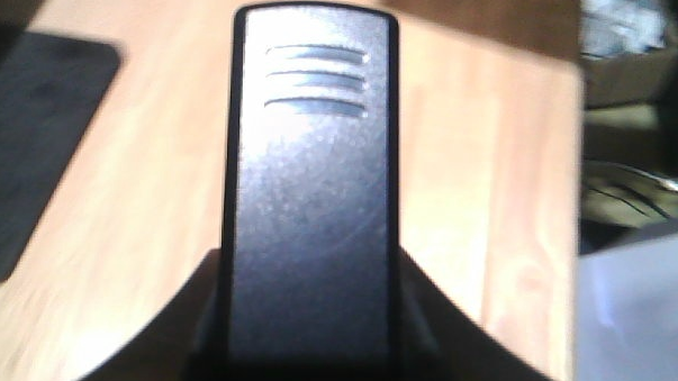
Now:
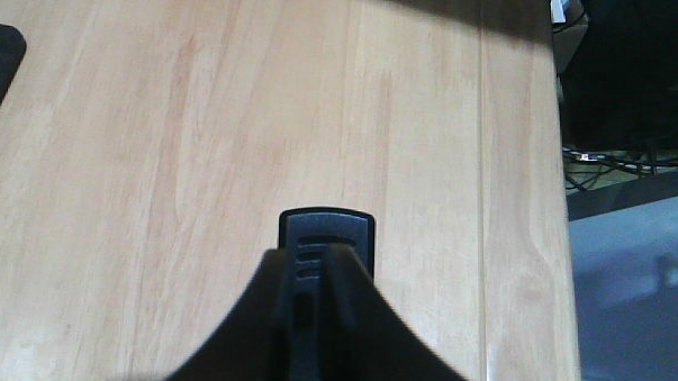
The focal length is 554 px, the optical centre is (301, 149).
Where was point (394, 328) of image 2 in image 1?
on the gripper
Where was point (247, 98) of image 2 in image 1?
hidden
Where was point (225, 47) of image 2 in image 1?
hidden
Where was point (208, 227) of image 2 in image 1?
hidden
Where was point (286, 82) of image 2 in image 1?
hidden
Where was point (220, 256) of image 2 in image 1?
hidden
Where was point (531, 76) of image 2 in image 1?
[553, 91]
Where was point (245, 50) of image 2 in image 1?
hidden
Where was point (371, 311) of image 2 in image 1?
on the gripper
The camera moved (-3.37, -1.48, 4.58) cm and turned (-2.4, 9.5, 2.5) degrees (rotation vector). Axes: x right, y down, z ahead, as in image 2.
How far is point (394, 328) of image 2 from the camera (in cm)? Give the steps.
Same point in image 1: it moves with the camera, so can't triangulate
Depth ≈ 8.4 cm
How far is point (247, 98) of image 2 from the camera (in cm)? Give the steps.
Same point in image 1: hidden, so can't triangulate
Depth ≈ 30.4 cm
